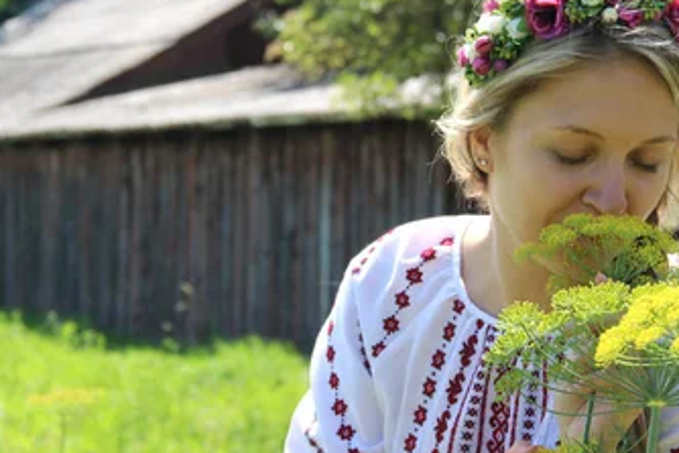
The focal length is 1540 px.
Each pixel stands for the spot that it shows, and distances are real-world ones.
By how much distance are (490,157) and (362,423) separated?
1.69 ft

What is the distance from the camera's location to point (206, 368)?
45.4ft

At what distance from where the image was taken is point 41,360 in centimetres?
1449

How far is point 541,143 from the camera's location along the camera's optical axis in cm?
209

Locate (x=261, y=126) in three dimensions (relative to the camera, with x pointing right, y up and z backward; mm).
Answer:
(-880, 1121, -17400)

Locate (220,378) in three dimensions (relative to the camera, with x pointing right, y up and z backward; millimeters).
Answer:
(-1034, -1327, -13386)

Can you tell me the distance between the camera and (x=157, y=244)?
63.1 feet

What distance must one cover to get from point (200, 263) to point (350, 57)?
272 inches

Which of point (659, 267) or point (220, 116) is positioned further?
point (220, 116)

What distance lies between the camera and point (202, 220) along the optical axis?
60.8 feet

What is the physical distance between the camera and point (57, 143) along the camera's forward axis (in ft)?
67.9

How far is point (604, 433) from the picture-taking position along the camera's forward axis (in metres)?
1.75

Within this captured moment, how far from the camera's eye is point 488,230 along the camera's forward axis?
2587 mm

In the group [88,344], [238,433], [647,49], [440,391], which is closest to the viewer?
[647,49]

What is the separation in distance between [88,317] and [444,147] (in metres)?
17.7

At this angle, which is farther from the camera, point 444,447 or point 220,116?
point 220,116

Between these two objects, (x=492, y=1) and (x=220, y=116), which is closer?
(x=492, y=1)

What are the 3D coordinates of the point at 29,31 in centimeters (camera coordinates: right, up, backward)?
(-585, 368, -2942)

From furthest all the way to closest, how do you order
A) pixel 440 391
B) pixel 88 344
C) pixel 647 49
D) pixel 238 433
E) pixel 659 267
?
pixel 88 344 → pixel 238 433 → pixel 440 391 → pixel 647 49 → pixel 659 267

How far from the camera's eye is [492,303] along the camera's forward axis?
98.0 inches

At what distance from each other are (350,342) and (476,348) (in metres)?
0.23

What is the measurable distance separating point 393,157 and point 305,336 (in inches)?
93.9

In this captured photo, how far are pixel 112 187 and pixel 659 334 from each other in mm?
18744
